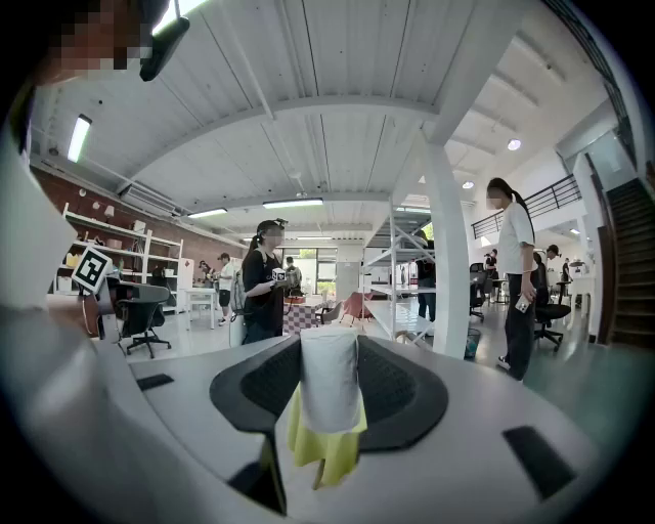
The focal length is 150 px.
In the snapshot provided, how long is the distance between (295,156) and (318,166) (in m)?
0.429

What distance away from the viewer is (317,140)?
1788 millimetres

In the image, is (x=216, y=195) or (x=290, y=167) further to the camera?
(x=216, y=195)

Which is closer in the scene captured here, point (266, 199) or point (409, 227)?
point (409, 227)

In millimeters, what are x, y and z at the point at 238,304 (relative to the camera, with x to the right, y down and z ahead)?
(-723, 344, 1142)

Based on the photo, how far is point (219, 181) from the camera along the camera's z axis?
2551 mm

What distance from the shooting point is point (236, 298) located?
1.159 m

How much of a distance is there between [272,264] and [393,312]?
121.2 centimetres

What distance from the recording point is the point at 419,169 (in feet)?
5.890

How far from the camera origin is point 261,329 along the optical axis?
3.578ft

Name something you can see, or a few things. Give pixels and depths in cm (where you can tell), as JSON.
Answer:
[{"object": "white pillar", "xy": [448, 256], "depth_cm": 119.2}, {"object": "cloth", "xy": [321, 448]}]

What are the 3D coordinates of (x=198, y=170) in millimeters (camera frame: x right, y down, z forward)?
(-2375, -1690, 2093)

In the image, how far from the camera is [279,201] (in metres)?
2.827

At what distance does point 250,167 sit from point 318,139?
4.301ft

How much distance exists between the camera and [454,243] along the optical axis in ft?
3.926

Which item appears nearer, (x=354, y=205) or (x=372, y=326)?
(x=372, y=326)

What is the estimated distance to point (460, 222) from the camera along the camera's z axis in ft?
3.976

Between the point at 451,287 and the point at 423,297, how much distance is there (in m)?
1.345
